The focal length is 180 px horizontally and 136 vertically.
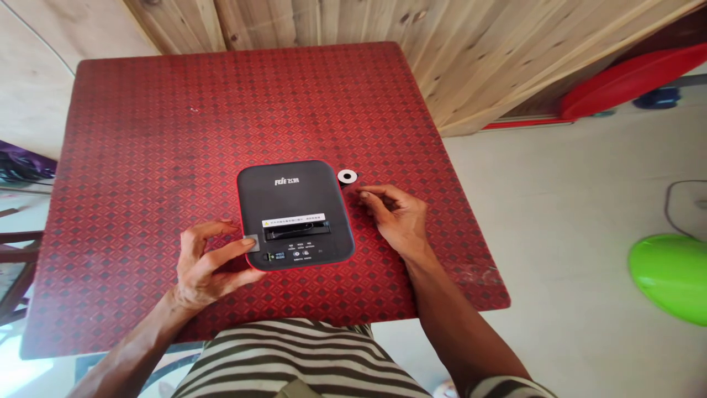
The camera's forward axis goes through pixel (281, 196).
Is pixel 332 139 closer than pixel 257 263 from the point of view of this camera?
No

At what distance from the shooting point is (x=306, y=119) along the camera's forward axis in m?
0.35

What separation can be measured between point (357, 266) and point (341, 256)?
12.5 centimetres

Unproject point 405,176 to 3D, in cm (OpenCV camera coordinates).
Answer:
(22.6, -4.9, 32.3)

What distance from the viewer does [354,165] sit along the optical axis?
1.076 feet

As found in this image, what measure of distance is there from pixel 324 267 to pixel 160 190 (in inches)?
12.95

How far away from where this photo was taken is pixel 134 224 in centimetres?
29.6

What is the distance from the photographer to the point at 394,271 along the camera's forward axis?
11.09 inches

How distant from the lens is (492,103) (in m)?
0.87

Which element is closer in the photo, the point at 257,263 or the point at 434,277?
the point at 257,263

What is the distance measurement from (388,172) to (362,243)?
0.572ft

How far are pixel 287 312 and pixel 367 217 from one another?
22.9 cm

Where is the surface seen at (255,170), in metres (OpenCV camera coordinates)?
(-0.031, -0.043, 0.214)

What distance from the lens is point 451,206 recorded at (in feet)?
1.03

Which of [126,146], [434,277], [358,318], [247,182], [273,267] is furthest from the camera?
[126,146]

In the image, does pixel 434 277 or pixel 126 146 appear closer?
pixel 434 277

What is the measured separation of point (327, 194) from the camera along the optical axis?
0.680 ft

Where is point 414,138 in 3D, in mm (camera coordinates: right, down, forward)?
(259, -151, 344)

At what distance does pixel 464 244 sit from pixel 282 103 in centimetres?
47.5

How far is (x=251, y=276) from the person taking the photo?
0.21m

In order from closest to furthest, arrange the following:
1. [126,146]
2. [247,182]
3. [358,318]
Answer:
[247,182] → [358,318] → [126,146]

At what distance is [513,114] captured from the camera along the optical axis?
1.28 metres

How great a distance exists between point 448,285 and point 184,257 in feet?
1.08
